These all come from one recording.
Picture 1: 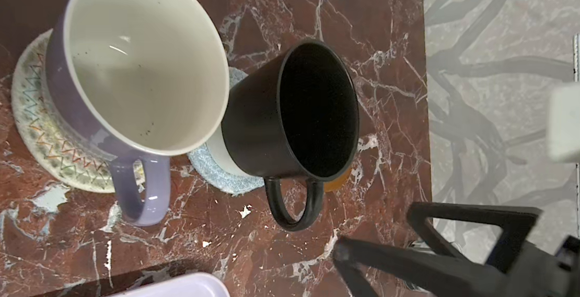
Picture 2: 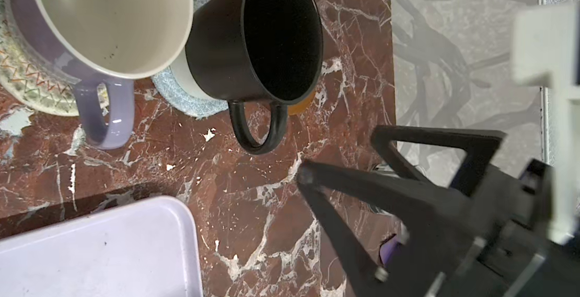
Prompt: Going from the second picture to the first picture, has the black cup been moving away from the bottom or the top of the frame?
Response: the top

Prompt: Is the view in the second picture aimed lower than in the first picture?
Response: yes

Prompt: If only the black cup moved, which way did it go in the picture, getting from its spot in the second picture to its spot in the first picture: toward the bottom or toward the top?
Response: toward the bottom

